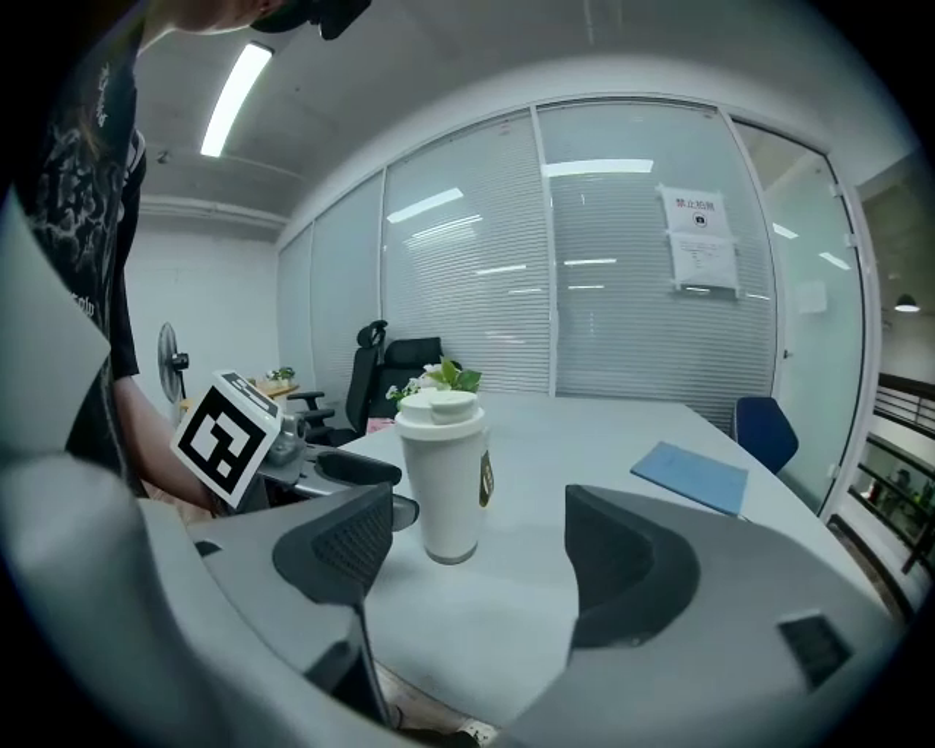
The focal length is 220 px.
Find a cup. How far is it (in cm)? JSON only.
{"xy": [440, 427], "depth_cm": 17.8}
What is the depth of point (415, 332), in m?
1.307
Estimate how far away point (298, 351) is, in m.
2.127
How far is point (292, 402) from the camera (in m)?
2.348
